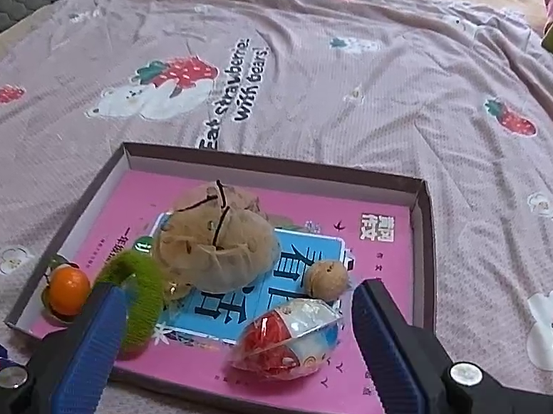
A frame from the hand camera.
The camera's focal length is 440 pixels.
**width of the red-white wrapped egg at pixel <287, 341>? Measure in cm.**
6.2 centimetres.

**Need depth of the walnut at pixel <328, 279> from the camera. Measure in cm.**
30.4 centimetres.

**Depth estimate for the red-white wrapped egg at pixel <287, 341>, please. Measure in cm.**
24.7 centimetres.

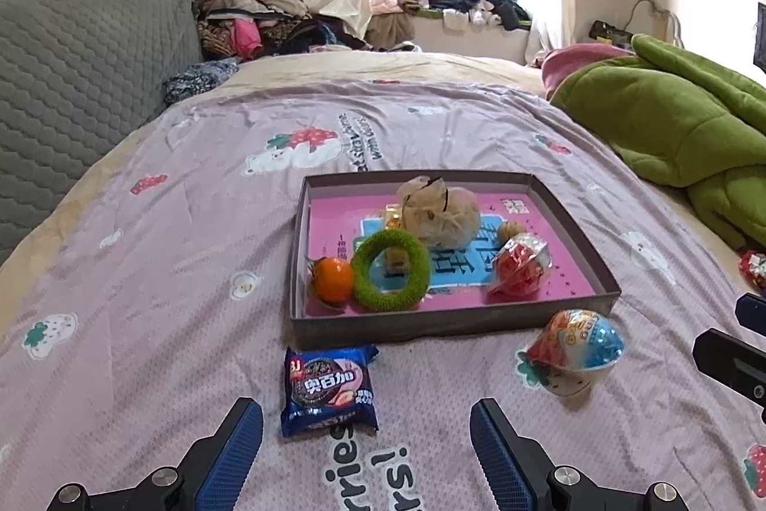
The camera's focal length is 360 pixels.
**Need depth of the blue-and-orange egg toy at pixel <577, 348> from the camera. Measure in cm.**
22.0 centimetres.

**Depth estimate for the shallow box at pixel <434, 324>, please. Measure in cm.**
27.8 centimetres.

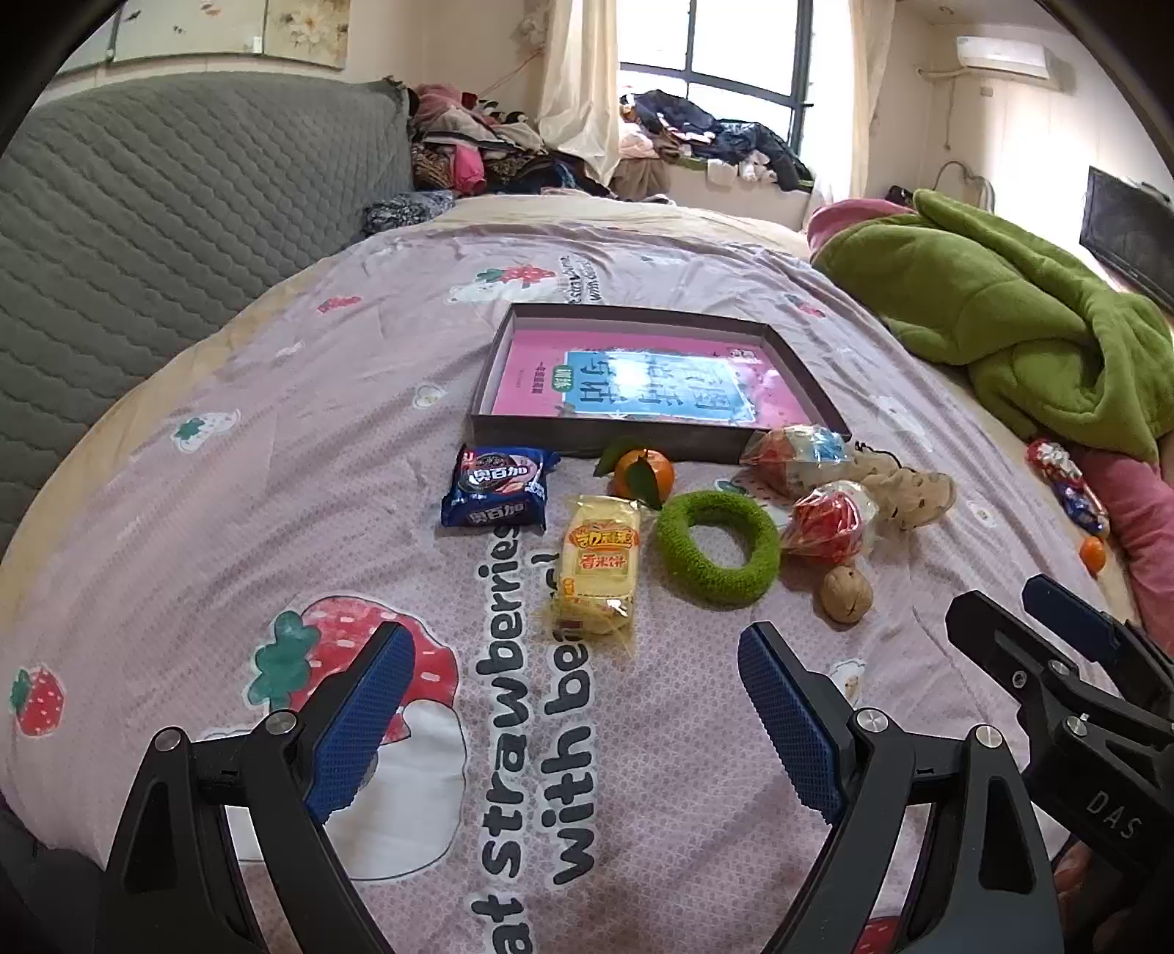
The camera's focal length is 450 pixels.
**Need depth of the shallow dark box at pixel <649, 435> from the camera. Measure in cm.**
31.6 centimetres.

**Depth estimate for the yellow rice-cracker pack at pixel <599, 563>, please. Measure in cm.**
22.2 centimetres.

